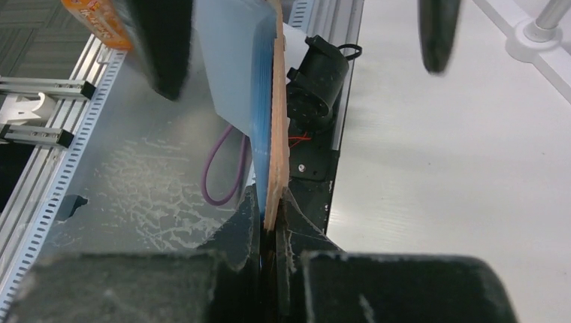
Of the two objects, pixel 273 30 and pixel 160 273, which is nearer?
pixel 160 273

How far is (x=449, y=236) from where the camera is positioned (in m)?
0.41

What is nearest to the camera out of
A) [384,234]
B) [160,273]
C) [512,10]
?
[160,273]

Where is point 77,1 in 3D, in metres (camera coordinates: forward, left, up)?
(0.531, 0.356, 0.272)

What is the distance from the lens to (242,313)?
0.06 meters

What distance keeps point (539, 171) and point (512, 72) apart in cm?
14.8

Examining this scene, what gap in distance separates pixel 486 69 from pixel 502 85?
0.105 ft

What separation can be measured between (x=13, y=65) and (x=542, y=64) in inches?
105.67

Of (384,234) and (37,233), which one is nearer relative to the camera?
(384,234)

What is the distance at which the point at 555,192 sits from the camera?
402 mm

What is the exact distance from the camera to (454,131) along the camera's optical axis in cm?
45.5

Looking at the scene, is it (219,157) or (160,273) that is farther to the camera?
(219,157)

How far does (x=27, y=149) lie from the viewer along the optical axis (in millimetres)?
639

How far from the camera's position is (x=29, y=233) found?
0.55m

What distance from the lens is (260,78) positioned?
0.11m

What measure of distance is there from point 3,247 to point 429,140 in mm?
729

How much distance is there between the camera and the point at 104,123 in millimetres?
603

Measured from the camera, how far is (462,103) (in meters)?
0.47

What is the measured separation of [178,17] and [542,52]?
1.714ft

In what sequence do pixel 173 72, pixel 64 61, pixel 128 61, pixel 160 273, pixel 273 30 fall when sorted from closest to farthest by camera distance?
1. pixel 160 273
2. pixel 173 72
3. pixel 273 30
4. pixel 128 61
5. pixel 64 61

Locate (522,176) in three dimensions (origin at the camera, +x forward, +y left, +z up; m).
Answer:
(0.416, -0.297, -0.019)

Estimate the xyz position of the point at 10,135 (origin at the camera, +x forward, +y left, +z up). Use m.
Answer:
(0.618, 0.547, 0.052)

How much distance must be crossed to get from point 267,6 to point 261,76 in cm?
3.7
